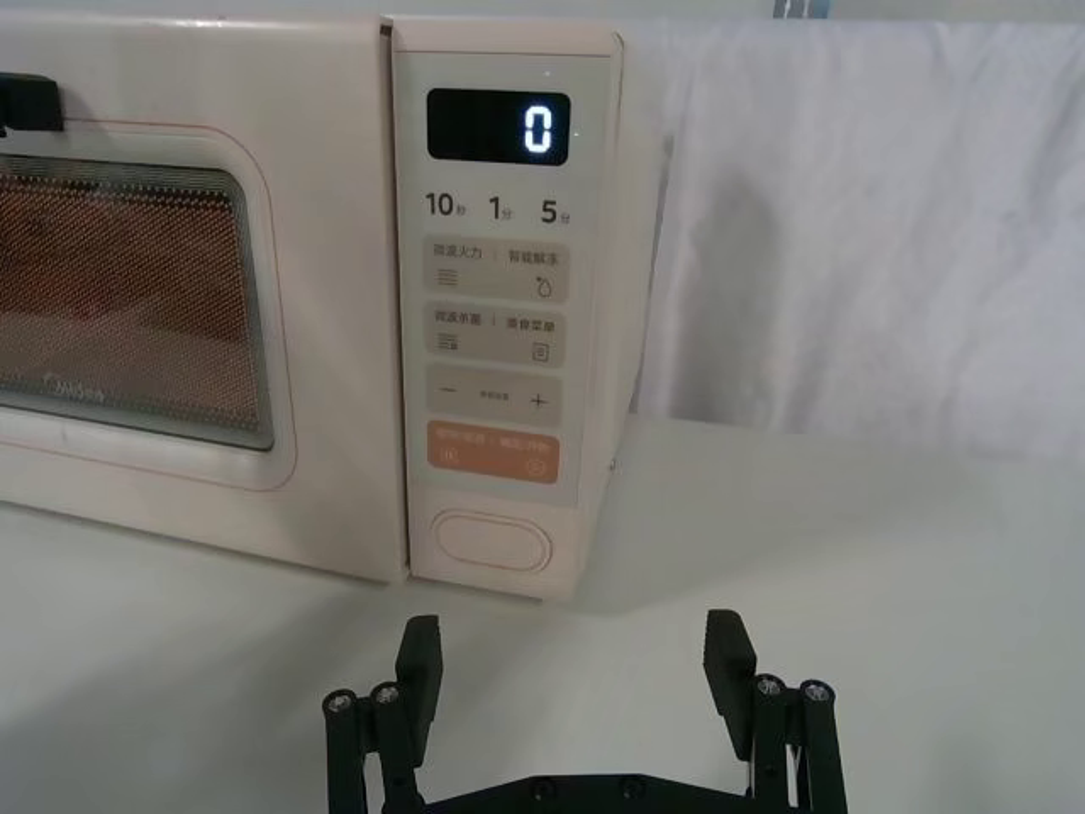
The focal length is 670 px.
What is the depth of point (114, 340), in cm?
31.6
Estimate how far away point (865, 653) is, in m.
0.314
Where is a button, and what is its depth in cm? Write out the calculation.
Location: (494, 543)
Opposite edges: (433, 533), (551, 549)
Span in pixels = √((551 − 433)² + (549 − 533)²) = 119 px
Actual span ≈ 5.6 cm
Depth = focal length × actual span ÷ span in pixels = 670 × 5.6 ÷ 119 = 31.5 cm
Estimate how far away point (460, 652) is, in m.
0.301
